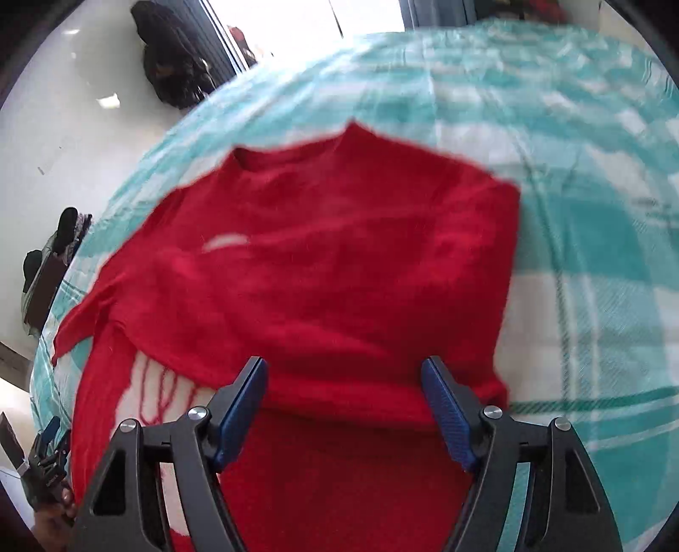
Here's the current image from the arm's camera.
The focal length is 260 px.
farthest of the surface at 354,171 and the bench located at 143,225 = no bench in view
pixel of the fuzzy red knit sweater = 323,263
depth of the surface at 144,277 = 0.199 m
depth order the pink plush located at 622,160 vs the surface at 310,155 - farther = not in view
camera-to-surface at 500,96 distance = 0.227 m
